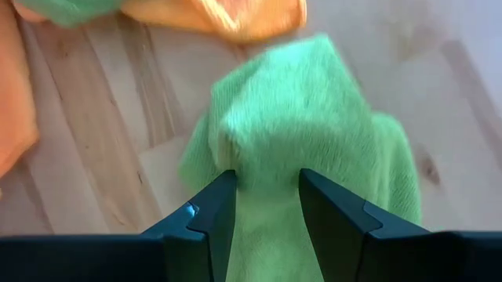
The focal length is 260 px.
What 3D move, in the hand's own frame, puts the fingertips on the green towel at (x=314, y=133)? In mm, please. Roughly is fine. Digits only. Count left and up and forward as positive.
[-16, 21, 4]
